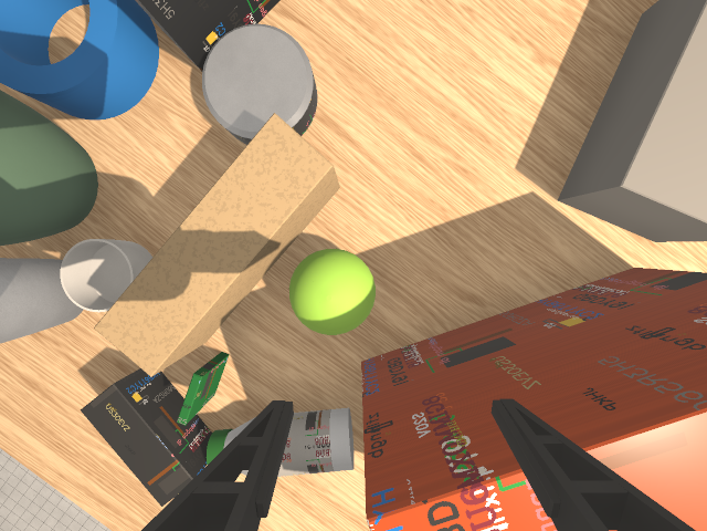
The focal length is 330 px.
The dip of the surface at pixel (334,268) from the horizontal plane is 38 degrees.
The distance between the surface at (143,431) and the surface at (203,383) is 5.7 cm.
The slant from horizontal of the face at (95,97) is 90 degrees.
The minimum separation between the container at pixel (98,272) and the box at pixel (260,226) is 1.6 cm.
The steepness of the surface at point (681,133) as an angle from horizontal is 0 degrees.
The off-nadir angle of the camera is 3 degrees.
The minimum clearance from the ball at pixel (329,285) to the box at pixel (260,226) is 2.0 cm.
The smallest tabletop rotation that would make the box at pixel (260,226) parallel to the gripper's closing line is 48 degrees.
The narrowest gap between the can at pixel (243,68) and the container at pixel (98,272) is 12.5 cm.
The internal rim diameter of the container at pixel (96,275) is 5.4 cm.
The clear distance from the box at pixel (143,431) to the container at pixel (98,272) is 5.4 cm.
